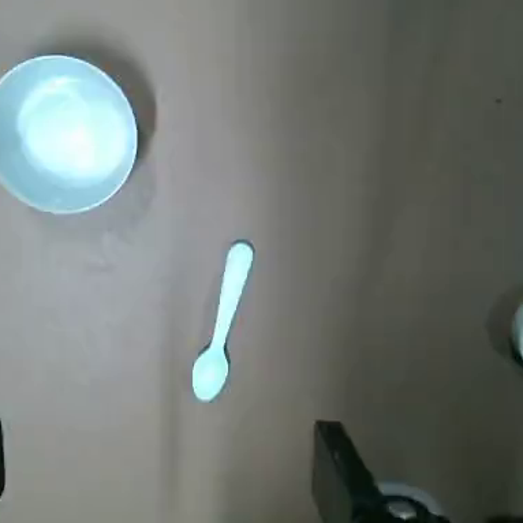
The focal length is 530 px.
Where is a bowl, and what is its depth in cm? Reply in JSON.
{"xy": [60, 133], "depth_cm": 44.9}
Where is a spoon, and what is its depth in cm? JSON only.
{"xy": [212, 365], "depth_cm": 51.5}
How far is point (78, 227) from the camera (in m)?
0.48
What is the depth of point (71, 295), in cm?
50.1
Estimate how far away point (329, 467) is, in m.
0.12
